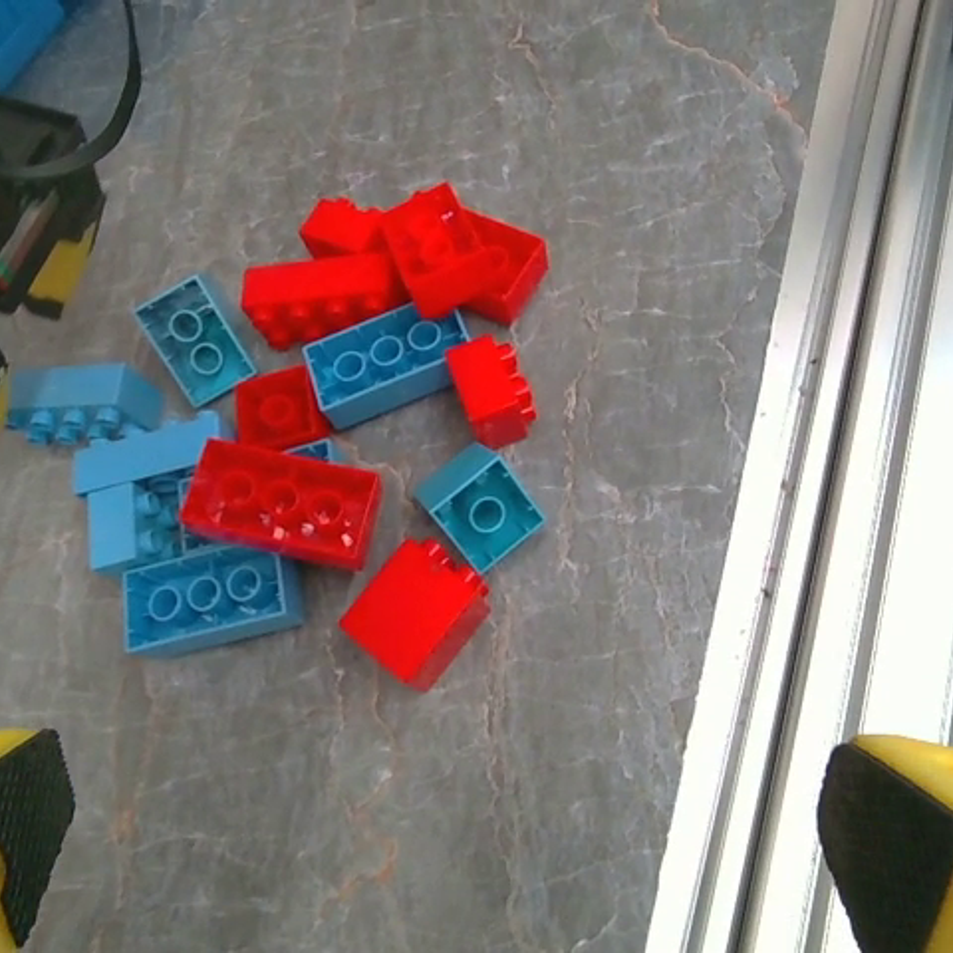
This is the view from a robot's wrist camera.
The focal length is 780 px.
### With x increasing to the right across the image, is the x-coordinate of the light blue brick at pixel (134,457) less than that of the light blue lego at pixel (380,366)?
yes

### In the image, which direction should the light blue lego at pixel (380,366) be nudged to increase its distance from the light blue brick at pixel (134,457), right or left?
right

